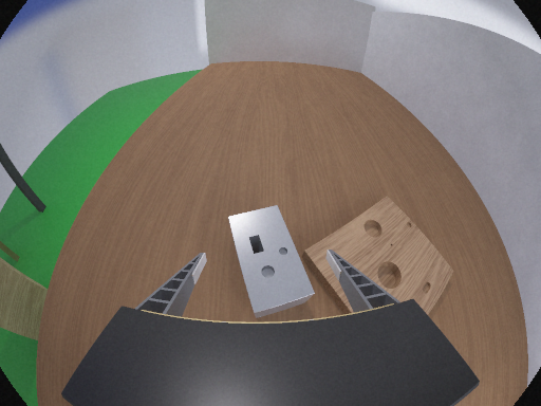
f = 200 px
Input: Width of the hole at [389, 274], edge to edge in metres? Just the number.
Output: 0.04
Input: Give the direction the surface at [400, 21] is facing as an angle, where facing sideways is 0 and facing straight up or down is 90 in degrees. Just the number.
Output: 0
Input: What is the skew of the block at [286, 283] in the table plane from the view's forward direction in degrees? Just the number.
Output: 20
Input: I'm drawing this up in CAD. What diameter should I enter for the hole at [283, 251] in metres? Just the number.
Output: 0.01
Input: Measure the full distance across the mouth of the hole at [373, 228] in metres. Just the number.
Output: 0.03
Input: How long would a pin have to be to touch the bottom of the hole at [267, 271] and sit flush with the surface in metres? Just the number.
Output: 0.01
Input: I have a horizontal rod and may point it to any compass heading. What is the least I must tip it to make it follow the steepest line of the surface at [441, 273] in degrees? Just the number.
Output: 0
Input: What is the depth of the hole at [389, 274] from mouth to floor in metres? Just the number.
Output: 0.02
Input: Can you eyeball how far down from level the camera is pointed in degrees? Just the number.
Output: 51
